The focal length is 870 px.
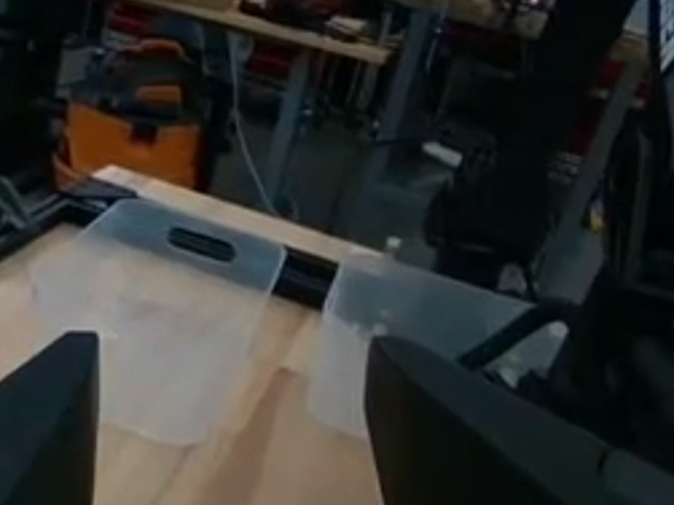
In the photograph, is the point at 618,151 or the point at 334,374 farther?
the point at 334,374

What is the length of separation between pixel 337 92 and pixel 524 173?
3201 mm

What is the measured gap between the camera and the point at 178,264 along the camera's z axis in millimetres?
779

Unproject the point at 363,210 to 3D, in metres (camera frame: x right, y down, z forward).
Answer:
(0.085, -0.155, 3.286)

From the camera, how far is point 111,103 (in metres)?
2.687

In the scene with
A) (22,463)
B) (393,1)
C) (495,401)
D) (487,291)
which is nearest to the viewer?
(22,463)

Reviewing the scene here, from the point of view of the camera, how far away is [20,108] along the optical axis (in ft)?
9.288

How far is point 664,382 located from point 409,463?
268 millimetres

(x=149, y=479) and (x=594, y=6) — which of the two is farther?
(x=594, y=6)

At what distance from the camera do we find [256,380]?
25.21 inches

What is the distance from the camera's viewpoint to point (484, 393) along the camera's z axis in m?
0.092

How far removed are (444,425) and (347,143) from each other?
3.775 m

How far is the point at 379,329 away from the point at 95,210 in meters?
0.287

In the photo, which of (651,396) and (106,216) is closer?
(651,396)

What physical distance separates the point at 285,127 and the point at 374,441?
3.101 metres

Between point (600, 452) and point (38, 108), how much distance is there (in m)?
3.038

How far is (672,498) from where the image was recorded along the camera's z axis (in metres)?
0.072

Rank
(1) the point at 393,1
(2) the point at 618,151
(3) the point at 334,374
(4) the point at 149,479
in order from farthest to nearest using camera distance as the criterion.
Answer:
(1) the point at 393,1
(3) the point at 334,374
(4) the point at 149,479
(2) the point at 618,151

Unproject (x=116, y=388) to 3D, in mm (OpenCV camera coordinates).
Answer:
(-149, 92, 576)

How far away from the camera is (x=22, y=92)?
2869 millimetres

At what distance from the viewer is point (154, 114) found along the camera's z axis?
8.900 ft

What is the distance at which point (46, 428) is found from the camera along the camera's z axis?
74 millimetres

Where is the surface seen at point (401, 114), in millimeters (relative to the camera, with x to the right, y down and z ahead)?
(193, -442, 2853)
